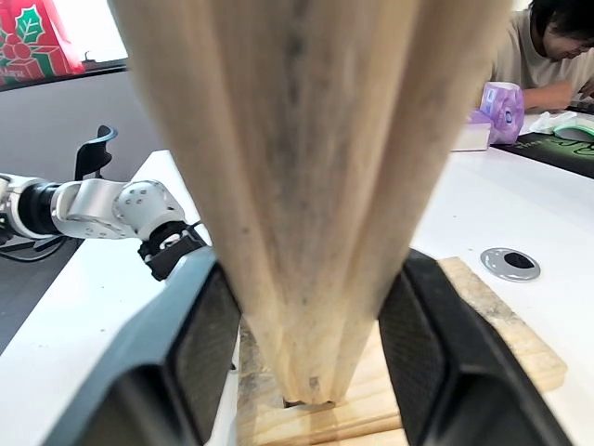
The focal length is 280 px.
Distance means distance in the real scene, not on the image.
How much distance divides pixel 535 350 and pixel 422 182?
24.0cm

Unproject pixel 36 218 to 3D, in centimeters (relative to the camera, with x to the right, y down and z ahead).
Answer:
(-27.7, -2.0, 29.4)

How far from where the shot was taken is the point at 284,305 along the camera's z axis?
0.08 m

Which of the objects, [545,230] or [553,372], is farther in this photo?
[545,230]

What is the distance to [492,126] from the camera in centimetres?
61.9

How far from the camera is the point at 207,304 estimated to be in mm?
63

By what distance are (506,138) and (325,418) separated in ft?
2.35

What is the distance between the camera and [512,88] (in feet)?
2.05

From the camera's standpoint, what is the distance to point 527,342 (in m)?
0.22

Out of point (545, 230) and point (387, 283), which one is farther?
point (545, 230)

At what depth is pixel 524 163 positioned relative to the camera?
1.735ft

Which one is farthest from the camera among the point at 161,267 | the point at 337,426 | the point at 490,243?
the point at 490,243

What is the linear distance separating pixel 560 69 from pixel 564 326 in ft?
3.35

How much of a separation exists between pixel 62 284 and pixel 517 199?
664 mm

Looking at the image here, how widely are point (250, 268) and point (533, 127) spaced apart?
91.0 cm

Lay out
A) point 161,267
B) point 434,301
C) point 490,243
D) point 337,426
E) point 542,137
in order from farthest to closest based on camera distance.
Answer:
point 542,137, point 490,243, point 161,267, point 337,426, point 434,301

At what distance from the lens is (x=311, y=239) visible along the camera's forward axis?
0.06 m

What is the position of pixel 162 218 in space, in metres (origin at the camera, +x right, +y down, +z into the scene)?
(-0.137, -0.019, 0.280)

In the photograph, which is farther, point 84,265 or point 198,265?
point 84,265

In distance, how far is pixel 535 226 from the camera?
36.9 cm

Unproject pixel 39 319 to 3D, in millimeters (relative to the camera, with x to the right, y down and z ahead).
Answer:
(-312, 97, 334)

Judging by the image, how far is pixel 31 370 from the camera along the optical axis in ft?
0.91
